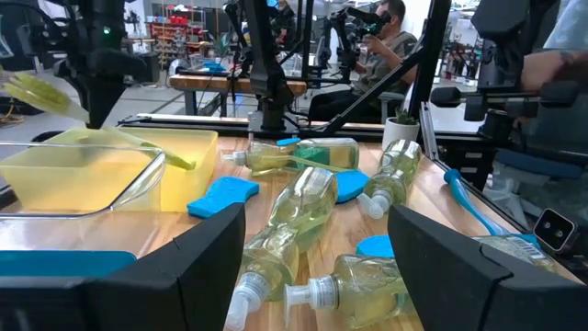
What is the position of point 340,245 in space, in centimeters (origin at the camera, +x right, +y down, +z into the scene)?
(6.1, 10.6, 40.8)

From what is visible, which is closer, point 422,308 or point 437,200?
point 422,308

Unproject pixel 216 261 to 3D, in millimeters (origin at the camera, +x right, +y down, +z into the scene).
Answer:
(-20, 24, 76)

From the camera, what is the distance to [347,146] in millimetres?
600

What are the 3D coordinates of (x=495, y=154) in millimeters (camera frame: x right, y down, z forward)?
(579, -40, 854)

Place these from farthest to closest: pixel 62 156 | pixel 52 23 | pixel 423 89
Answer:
pixel 423 89, pixel 62 156, pixel 52 23

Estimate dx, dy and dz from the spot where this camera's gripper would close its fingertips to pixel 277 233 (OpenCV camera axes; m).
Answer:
(-0.031, 0.053, 0.219)

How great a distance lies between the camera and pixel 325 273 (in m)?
0.356

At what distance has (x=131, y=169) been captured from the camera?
1.458ft

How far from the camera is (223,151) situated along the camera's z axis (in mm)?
697

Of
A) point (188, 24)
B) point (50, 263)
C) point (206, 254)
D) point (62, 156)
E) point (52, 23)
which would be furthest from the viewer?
point (188, 24)

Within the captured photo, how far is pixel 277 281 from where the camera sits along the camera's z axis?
286 mm

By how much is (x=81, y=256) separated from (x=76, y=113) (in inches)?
9.70

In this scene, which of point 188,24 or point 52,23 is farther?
point 188,24

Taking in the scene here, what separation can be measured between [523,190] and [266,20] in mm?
2361

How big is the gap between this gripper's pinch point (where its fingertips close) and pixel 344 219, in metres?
0.366

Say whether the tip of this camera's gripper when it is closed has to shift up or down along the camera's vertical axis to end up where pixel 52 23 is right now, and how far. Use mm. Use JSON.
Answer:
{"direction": "up", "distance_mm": 200}

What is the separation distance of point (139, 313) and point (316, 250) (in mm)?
363

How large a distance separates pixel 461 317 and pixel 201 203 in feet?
1.312

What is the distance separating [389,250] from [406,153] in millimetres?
270

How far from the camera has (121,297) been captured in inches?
1.62

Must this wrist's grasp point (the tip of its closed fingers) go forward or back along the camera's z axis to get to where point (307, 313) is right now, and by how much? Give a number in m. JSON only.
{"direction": "forward", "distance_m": 0.188}

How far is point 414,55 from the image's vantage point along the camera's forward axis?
0.728 m

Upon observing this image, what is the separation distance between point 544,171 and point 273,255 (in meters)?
2.505

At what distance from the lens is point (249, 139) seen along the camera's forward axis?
2.562 feet

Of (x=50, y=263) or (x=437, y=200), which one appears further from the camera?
(x=437, y=200)

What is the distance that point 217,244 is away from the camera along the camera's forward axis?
7.6cm
